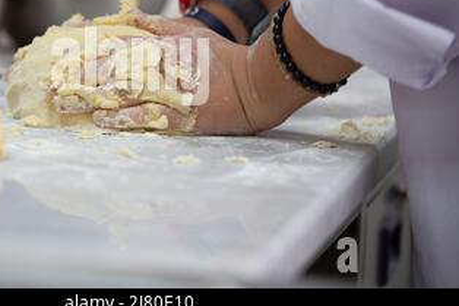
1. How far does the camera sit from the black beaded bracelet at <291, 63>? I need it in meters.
1.415
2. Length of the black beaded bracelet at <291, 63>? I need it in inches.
3.2
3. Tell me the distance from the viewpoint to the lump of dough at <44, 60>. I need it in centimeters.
149.6
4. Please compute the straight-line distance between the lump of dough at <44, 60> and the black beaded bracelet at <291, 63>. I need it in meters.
0.234
